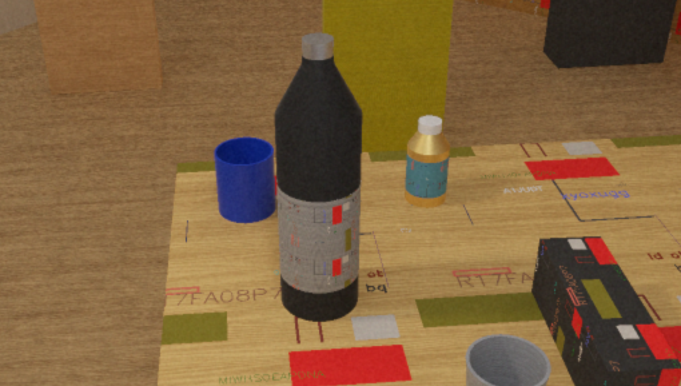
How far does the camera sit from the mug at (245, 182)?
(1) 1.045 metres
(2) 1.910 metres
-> (1)
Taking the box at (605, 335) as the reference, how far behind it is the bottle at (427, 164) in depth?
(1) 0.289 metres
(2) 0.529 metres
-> (1)
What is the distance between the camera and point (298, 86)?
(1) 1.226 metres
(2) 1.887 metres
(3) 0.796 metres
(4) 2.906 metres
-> (3)
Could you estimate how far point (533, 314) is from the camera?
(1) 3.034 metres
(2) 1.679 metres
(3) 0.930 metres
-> (3)
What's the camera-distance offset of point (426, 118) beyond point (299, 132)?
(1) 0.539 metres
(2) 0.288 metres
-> (2)
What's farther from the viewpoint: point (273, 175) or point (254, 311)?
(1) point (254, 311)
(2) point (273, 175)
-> (2)
